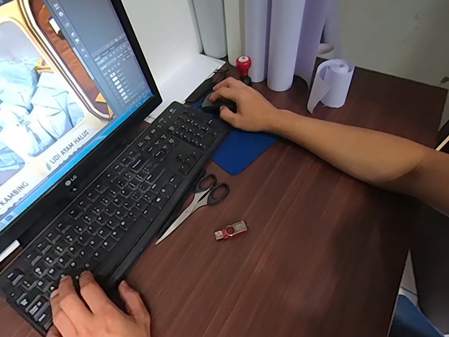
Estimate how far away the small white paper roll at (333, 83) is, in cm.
53.0
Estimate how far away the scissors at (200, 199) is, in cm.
43.5
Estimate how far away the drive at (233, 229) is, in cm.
40.5
